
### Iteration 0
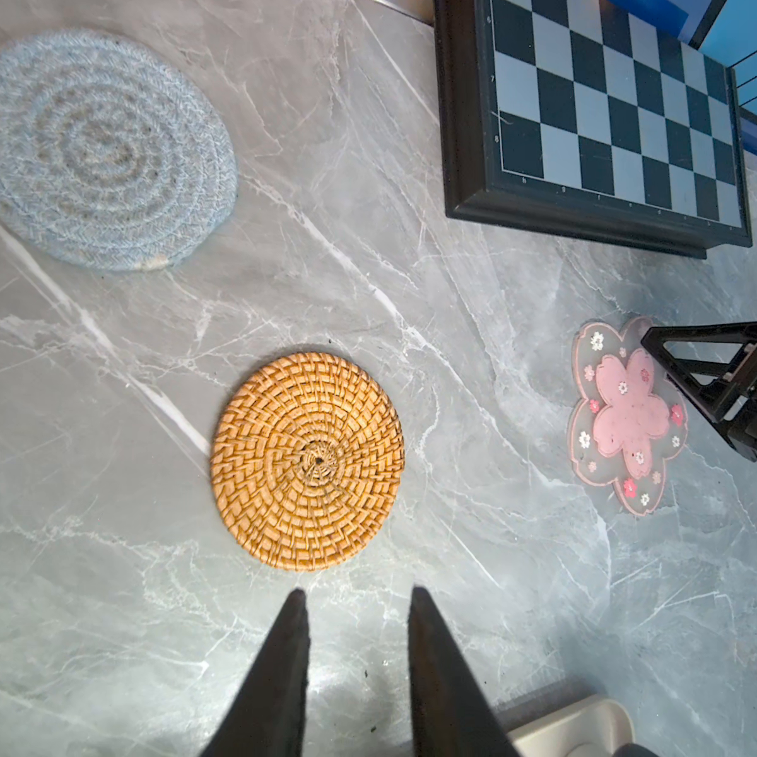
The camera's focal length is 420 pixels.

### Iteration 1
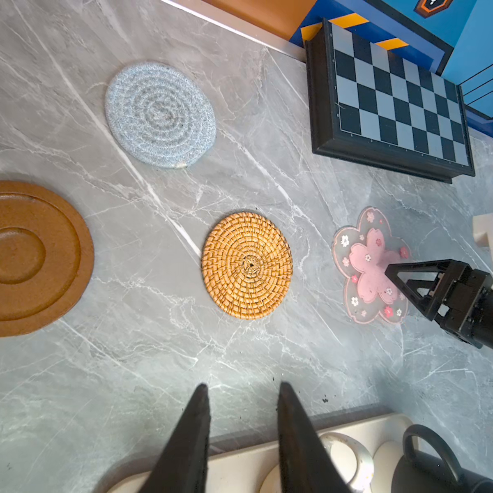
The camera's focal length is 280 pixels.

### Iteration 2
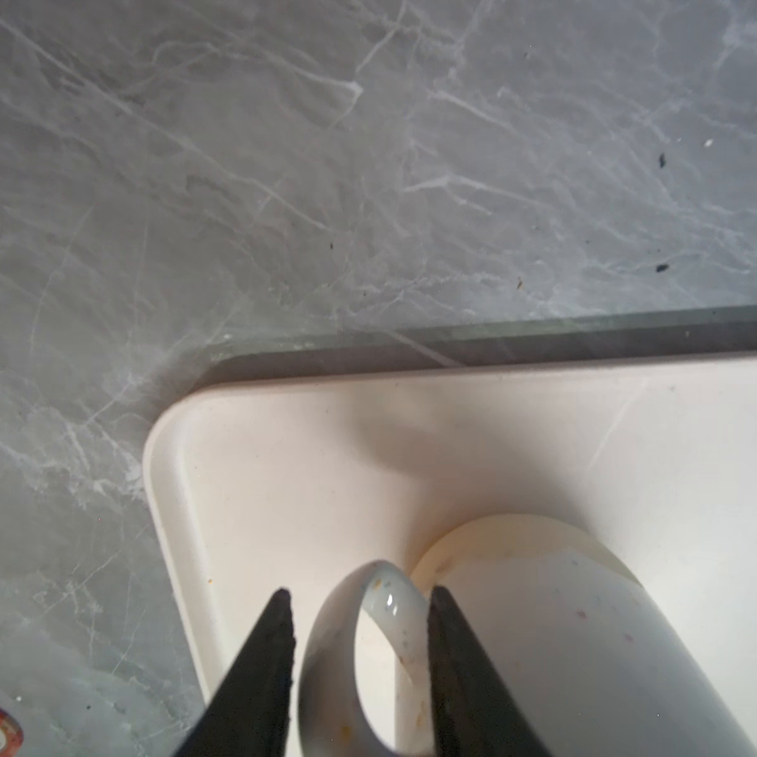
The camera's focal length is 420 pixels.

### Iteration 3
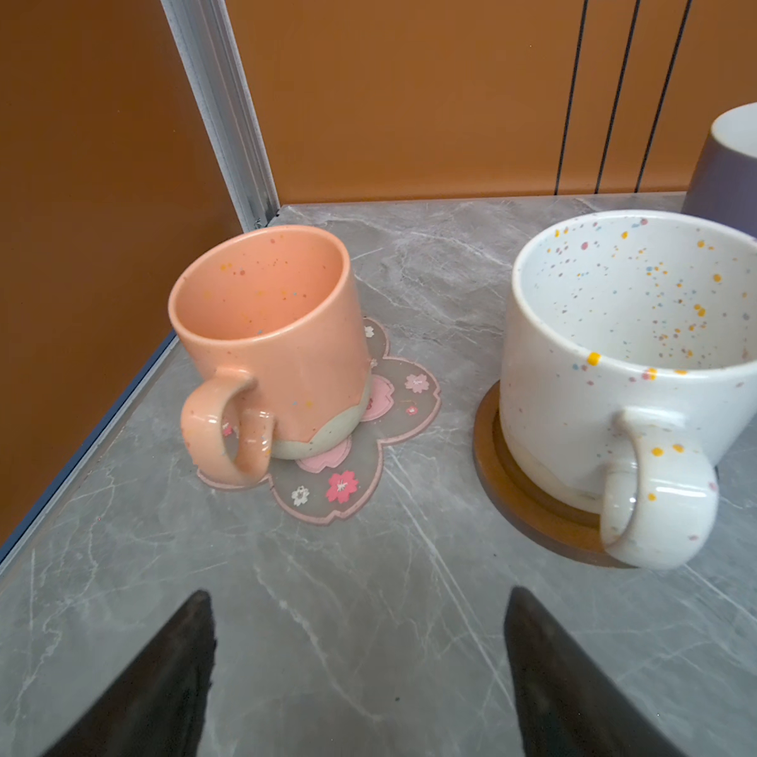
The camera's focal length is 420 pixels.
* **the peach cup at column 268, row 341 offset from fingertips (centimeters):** left: 3.6, up: 1.9, forward: 10.2
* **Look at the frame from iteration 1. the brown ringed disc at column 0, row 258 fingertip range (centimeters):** 21.9
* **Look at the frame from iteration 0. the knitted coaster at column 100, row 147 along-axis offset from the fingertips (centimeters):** 15.5
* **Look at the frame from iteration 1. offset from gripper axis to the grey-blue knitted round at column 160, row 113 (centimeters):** left: 8.0, up: 7.1
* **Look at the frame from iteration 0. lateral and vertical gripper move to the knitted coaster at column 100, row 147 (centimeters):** left: 11.4, up: 8.6
